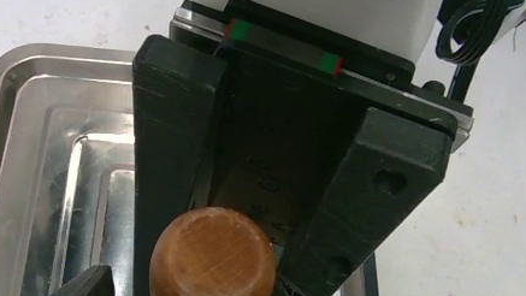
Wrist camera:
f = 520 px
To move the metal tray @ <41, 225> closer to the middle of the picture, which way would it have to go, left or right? Right
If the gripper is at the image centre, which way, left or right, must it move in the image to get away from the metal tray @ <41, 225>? Right
